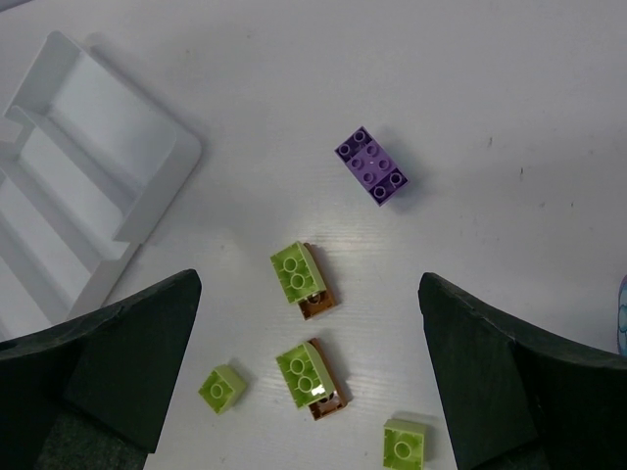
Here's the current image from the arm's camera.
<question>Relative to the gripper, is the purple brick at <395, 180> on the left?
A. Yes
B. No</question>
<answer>B</answer>
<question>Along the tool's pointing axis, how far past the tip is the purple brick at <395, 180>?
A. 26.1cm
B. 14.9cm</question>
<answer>B</answer>
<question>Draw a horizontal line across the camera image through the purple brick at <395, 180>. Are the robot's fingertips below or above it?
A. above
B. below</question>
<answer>B</answer>
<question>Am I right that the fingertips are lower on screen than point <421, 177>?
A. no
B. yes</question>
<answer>B</answer>
